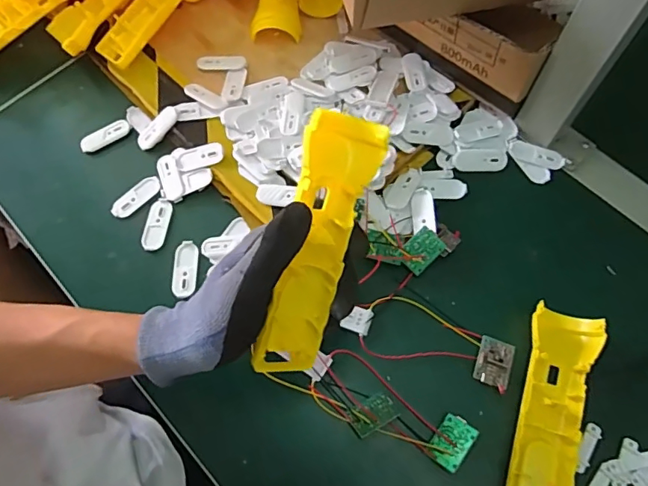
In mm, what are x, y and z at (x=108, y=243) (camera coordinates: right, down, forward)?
(-194, 0, 445)

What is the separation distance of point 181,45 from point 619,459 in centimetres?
53.2

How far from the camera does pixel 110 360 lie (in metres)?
0.312

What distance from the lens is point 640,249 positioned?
1.384 ft

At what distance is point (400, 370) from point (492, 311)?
0.298ft

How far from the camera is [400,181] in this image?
44.7 centimetres

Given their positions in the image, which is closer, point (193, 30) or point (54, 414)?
point (54, 414)

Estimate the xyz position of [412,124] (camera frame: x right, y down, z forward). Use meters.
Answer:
(0.081, -0.108, 0.454)

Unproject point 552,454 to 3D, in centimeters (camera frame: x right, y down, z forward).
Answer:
(16.2, 14.9, 35.4)

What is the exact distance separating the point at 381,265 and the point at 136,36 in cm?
32.9

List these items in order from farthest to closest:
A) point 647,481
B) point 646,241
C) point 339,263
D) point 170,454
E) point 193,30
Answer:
point 193,30 > point 170,454 > point 646,241 > point 647,481 > point 339,263

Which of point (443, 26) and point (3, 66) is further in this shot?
point (3, 66)

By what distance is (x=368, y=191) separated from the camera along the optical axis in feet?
1.405

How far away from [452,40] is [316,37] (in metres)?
0.146

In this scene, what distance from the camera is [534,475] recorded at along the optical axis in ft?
1.154

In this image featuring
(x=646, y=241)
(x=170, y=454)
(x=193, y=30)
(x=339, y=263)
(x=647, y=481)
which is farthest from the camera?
(x=193, y=30)

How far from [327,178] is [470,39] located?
213 mm

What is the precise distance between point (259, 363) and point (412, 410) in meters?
0.137

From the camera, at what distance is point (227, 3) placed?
0.533 m

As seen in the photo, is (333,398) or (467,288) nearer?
(333,398)

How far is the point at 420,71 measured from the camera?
478 mm

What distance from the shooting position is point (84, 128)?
1.601 ft

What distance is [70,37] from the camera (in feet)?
1.589
